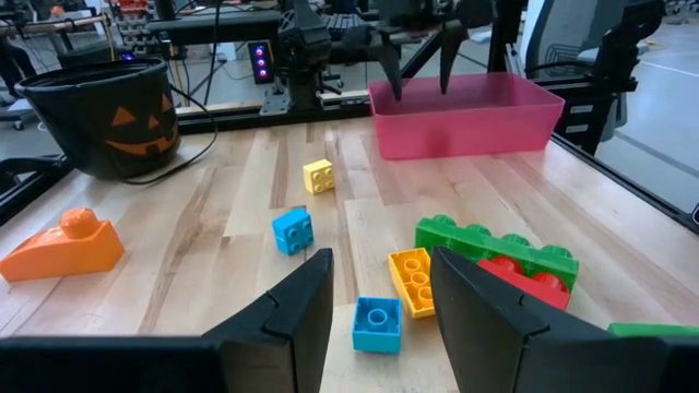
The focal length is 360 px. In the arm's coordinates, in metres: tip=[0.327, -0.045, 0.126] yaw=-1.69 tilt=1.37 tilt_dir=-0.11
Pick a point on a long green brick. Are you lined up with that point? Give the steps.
Long green brick: pixel (470, 240)
Where the gripper would land if it went straight down: below the picture
Gap right in the picture ≈ 0.078 m
Gap up in the picture ≈ 0.144 m
Picture right, in the arm's axes = (cos(yaw), sin(yaw)) = (cos(-1.69), sin(-1.69)) = (-0.119, -0.993)
Picture up, in the arm's axes = (-sin(yaw), cos(yaw)) = (0.993, -0.119)
Move = gap right × picture right + gap up × picture up = 0.078 × (-0.119, -0.993) + 0.144 × (0.993, -0.119) = (0.134, -0.095) m
New position = tip + move = (0.327, -0.045) + (0.134, -0.095) = (0.461, -0.140) m
Length of the move = √(0.134² + (-0.095)²) = 0.164 m
Lined up (within 0.02 m)? 0.164 ≥ 0.02, so no
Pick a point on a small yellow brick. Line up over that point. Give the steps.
Small yellow brick: pixel (319, 178)
Where the gripper would land if it went straight down: below the picture
Gap right in the picture ≈ -0.057 m
Gap up in the picture ≈ 0.290 m
Picture right, in the arm's axes = (cos(yaw), sin(yaw)) = (cos(-1.69), sin(-1.69)) = (-0.119, -0.993)
Picture up, in the arm's axes = (-sin(yaw), cos(yaw)) = (0.993, -0.119)
Move = gap right × picture right + gap up × picture up = -0.057 × (-0.119, -0.993) + 0.290 × (0.993, -0.119) = (0.295, 0.022) m
New position = tip + move = (0.327, -0.045) + (0.295, 0.022) = (0.622, -0.023) m
Length of the move = √(0.295² + 0.022²) = 0.296 m
Already lined up (within 0.02 m)? 0.296 ≥ 0.02, so no
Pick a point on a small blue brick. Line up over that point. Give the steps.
Small blue brick: pixel (377, 323)
Where the gripper would land if it went straight down: below the picture
Gap right in the picture ≈ -0.001 m
Gap up in the picture ≈ 0.074 m
Picture right, in the arm's axes = (cos(yaw), sin(yaw)) = (cos(-1.69), sin(-1.69)) = (-0.119, -0.993)
Picture up, in the arm's axes = (-sin(yaw), cos(yaw)) = (0.993, -0.119)
Move = gap right × picture right + gap up × picture up = -0.001 × (-0.119, -0.993) + 0.074 × (0.993, -0.119) = (0.074, -0.008) m
New position = tip + move = (0.327, -0.045) + (0.074, -0.008) = (0.401, -0.053) m
Length of the move = √(0.074² + (-0.008)²) = 0.074 m
Already lined up (within 0.02 m)? 0.074 ≥ 0.02, so no
